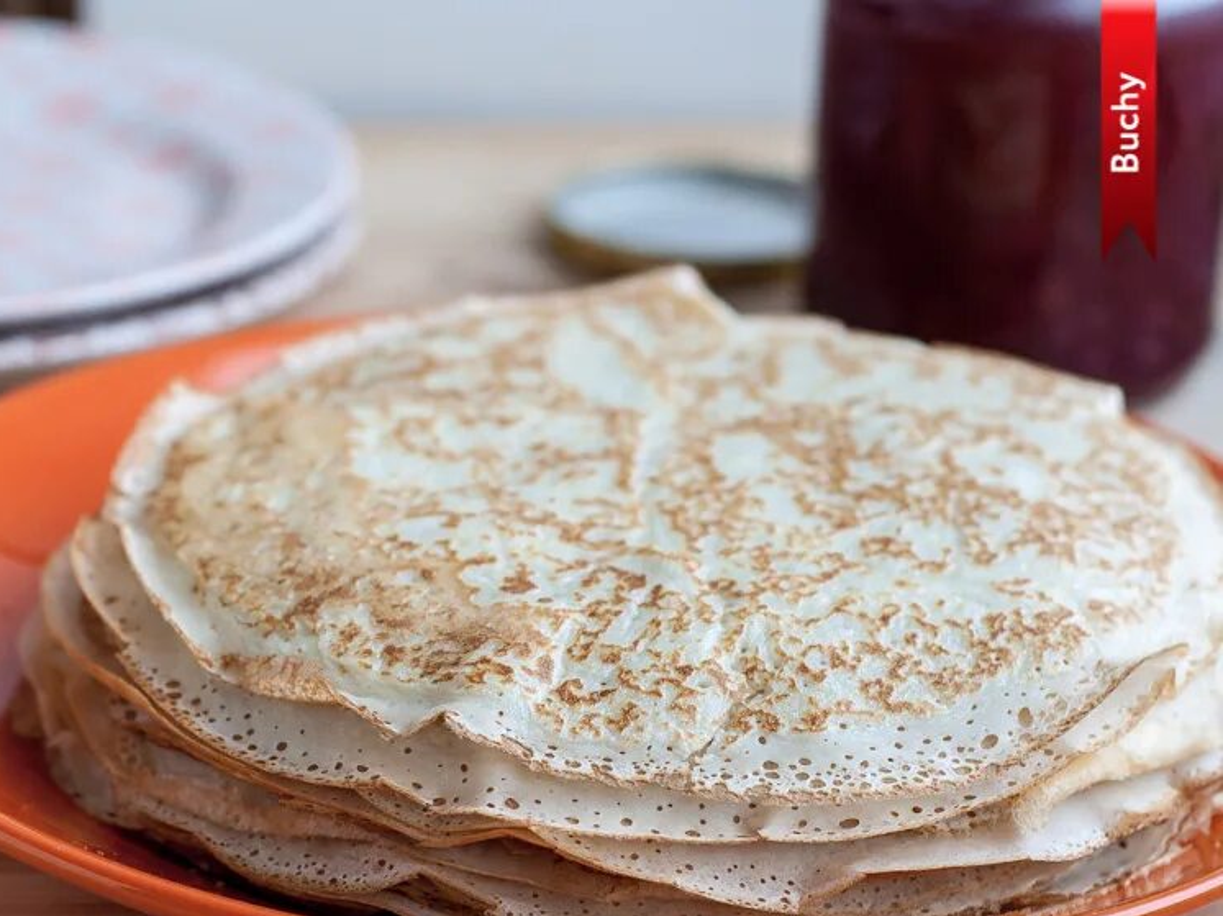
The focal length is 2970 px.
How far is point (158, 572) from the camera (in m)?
0.633
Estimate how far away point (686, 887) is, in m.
0.580
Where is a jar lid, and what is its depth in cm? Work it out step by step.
Pixel: (681, 220)
Endpoints: (546, 217), (809, 223)
Size in the image = √((809 − 546)² + (223 − 217)²) = 263 px
Physical size ≈ 8.0 cm
Depth = focal length × physical size ÷ size in the image = 2970 × 8.0 ÷ 263 = 90.3 cm
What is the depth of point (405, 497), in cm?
64.5
